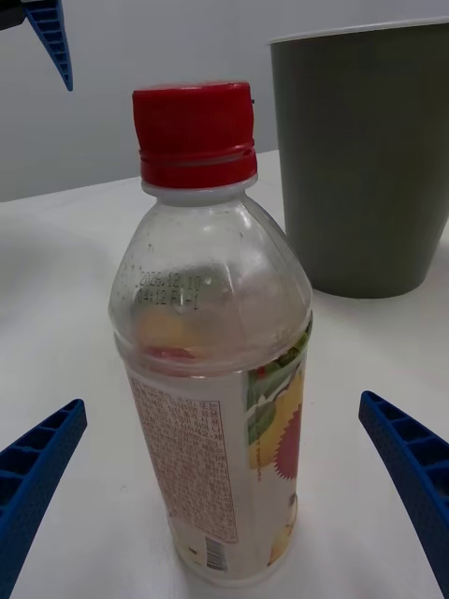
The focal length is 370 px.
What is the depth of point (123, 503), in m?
0.210
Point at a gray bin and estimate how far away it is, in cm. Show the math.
Pixel: (359, 160)
Opposite edges: (358, 27), (380, 298)
Size in pixels = √((380 − 358)² + (298 − 27)²) = 272 px
Real size ≈ 23.5 cm
Depth = focal length × real size ÷ size in pixels = 370 × 23.5 ÷ 272 = 32.0 cm
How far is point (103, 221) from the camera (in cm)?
62.8
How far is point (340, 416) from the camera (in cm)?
25.7
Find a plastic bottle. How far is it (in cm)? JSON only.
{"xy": [210, 374], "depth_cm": 10.2}
